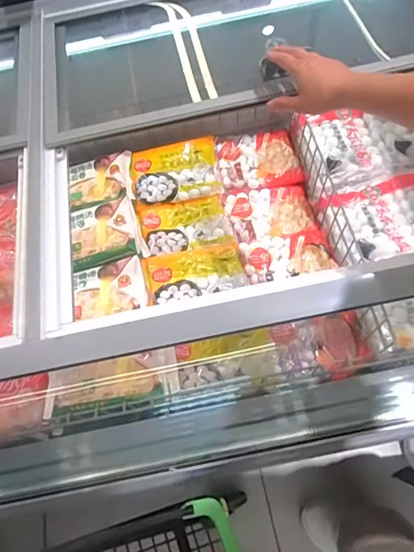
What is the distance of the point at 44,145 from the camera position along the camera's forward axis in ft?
2.040

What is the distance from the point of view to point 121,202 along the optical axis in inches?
37.32

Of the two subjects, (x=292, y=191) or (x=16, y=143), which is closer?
(x=16, y=143)

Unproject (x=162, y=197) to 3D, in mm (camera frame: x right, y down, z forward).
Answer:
(-110, -196, 1006)

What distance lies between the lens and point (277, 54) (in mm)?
563

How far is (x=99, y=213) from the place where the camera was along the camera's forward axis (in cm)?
96.5

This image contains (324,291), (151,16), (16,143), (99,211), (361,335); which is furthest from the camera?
(99,211)

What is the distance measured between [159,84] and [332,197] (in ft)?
1.582

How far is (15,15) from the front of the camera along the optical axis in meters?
0.751

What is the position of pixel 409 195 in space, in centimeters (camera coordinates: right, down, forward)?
(46.1, -18.8, 95.9)

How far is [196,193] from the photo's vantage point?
1008mm

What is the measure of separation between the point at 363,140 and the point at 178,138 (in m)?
0.459

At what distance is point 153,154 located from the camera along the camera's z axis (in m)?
1.039

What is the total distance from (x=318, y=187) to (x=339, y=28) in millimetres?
360

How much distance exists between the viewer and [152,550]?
30.22 inches

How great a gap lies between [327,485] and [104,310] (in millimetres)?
729

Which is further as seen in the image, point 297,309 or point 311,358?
point 311,358

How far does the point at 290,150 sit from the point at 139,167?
1.281 feet

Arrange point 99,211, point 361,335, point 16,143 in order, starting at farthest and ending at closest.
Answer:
point 99,211 → point 361,335 → point 16,143

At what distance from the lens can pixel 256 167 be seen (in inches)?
41.42

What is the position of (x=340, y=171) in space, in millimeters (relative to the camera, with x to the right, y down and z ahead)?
(311, -247, 971)

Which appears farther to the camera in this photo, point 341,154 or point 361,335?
point 341,154

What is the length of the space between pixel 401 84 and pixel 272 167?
0.627 meters
